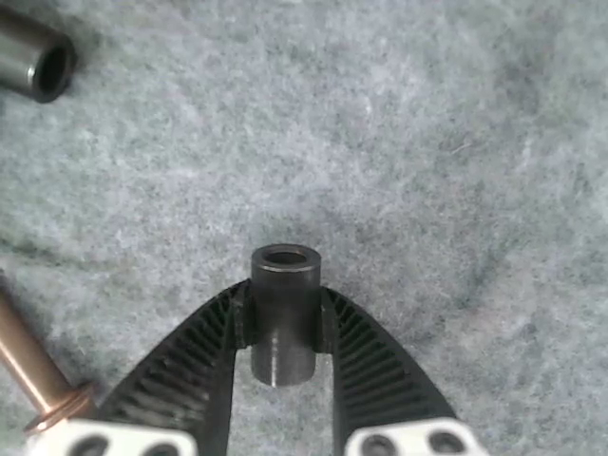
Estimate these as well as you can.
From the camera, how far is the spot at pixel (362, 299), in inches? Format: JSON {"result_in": 5.3}
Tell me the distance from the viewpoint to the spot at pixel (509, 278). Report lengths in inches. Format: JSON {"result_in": 5.3}
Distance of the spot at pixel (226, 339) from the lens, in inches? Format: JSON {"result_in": 4.0}
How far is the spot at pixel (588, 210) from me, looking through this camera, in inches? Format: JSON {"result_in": 5.2}
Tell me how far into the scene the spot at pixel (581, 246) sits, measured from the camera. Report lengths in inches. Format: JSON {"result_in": 5.3}
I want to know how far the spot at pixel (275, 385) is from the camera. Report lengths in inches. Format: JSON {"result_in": 4.7}
